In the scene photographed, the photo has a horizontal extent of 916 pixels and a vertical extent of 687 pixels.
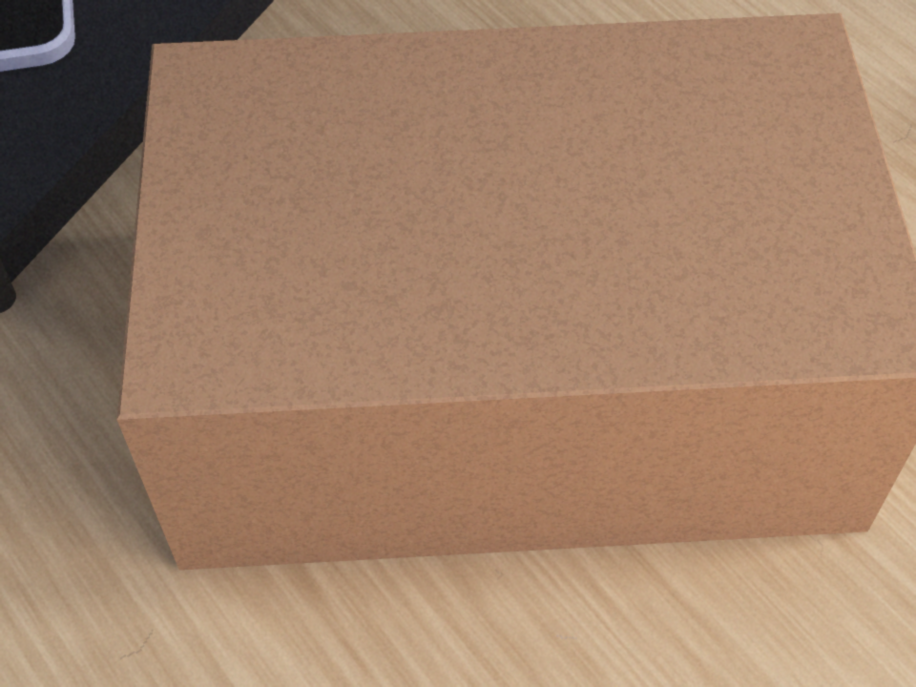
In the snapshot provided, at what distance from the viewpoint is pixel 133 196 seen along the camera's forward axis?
43.1cm

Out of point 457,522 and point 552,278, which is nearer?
point 552,278

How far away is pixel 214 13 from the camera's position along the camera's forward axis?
0.452 metres

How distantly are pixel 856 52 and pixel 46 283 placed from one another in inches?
10.87

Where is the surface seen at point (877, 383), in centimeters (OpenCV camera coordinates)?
(9.2, 0.9, 30.1)

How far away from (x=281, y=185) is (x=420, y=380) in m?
0.065

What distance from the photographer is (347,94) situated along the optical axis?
34.7 centimetres

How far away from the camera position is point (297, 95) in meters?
0.347

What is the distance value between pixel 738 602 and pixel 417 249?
0.125 m

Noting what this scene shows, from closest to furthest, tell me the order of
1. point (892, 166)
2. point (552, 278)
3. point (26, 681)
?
point (552, 278)
point (26, 681)
point (892, 166)

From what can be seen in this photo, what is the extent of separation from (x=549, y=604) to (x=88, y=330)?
158 mm

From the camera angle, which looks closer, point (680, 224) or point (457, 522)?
point (680, 224)

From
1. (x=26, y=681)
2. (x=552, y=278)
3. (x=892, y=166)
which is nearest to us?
(x=552, y=278)

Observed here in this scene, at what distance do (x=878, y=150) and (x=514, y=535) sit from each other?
132mm

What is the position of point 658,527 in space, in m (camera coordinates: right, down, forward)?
(0.052, 0.047, 0.354)

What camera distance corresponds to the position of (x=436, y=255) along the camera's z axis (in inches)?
12.54

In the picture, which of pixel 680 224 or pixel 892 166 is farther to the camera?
pixel 892 166

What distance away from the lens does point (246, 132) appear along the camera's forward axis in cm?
34.0

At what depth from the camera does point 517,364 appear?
0.302 m

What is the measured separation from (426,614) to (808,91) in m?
0.165

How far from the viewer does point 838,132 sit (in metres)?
0.339

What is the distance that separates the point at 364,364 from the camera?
0.302 meters

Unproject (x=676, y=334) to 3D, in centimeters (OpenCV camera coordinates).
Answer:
(4.9, -0.2, 30.6)
